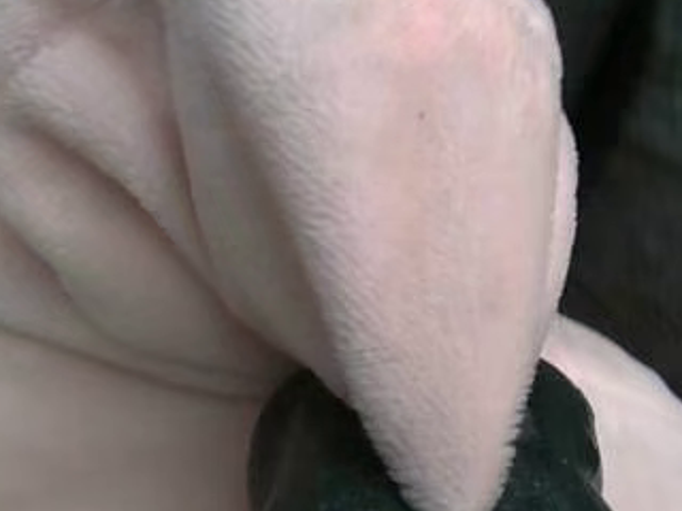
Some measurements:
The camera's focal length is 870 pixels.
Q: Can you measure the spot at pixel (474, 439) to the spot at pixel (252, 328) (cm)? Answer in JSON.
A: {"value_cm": 2.9}
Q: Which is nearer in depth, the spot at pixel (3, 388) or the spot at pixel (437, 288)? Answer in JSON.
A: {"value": "spot at pixel (437, 288)"}
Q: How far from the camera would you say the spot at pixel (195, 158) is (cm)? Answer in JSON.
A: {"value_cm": 7.8}
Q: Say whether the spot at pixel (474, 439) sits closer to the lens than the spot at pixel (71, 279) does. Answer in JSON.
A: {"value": true}
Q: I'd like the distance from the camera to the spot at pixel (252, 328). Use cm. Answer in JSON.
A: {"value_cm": 8.3}
